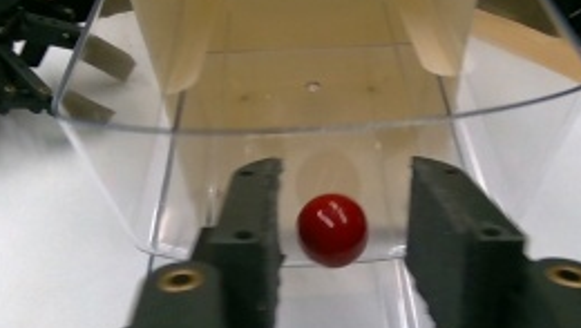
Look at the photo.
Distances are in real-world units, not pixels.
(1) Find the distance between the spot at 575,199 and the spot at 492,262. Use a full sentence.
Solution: Between the spot at 575,199 and the spot at 492,262, the distance is 0.24 m.
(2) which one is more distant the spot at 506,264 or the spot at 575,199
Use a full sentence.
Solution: Ranking the spot at 506,264 and the spot at 575,199 by depth, the farther comes out as the spot at 575,199.
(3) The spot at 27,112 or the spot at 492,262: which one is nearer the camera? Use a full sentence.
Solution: In this photo, of the spot at 27,112 and the spot at 492,262, the one closer to the camera is the spot at 492,262.
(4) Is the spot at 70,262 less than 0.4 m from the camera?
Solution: yes
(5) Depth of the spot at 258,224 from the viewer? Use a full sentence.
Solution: Seen from the camera, the spot at 258,224 lies at a depth of 0.08 m.
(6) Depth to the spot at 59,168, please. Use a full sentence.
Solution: In this image, the depth of the spot at 59,168 is roughly 0.33 m.
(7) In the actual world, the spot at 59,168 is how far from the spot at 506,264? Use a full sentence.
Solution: The straight-line distance between the spot at 59,168 and the spot at 506,264 is 0.32 m.
